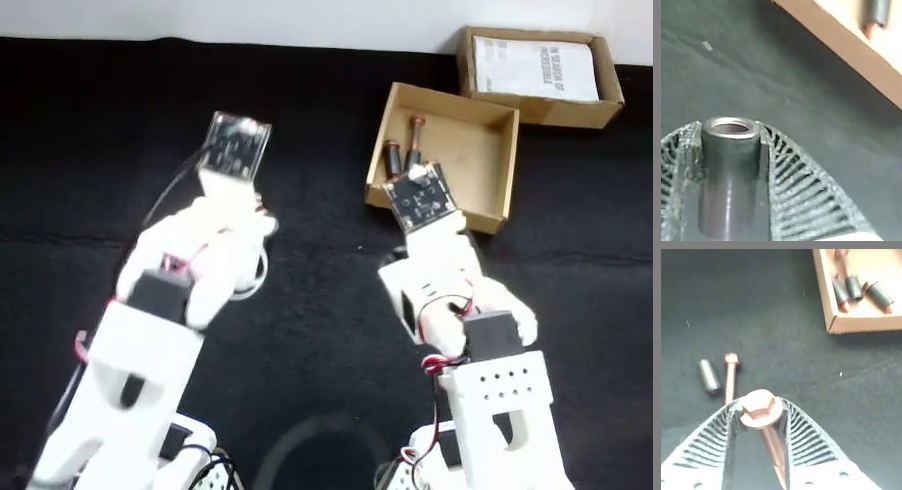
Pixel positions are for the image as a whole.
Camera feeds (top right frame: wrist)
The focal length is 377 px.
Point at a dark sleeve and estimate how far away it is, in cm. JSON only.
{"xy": [727, 190], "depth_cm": 12.1}
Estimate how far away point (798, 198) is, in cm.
9.6
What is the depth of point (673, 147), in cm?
11.6
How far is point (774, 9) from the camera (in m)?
0.287
